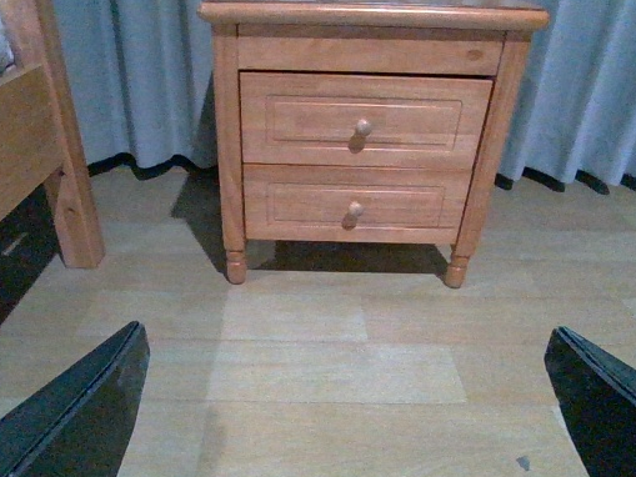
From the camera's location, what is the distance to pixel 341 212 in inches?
32.22

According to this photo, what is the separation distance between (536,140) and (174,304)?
89.5 centimetres

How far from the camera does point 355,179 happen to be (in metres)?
0.79

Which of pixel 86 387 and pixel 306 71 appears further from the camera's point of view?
pixel 306 71

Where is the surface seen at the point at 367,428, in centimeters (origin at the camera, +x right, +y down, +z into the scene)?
(6.8, 25.9, 67.8)

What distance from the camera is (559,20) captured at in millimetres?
997

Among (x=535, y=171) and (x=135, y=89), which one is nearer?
(x=135, y=89)

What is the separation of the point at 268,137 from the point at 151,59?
434mm

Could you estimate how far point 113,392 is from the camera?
83 millimetres

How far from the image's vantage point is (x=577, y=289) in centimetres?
97.8

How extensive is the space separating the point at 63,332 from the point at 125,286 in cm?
14.7

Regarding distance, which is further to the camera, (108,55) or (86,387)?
(108,55)

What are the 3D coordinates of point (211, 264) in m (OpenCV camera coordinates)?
(-0.216, 0.052, 1.005)

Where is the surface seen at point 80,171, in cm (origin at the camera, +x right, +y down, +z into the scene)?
(-40.4, -11.4, 83.2)

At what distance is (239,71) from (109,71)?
474mm

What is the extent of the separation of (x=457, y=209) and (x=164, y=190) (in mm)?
744

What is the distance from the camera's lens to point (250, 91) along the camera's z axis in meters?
0.72

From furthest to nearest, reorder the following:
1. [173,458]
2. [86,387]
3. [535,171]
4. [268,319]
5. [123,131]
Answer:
[535,171], [123,131], [268,319], [173,458], [86,387]

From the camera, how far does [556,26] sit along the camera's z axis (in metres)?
1.01

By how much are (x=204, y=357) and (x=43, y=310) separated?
1.062 ft

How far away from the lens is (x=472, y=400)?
723mm

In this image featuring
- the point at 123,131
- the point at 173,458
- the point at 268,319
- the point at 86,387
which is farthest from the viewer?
the point at 123,131

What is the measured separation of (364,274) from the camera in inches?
39.22
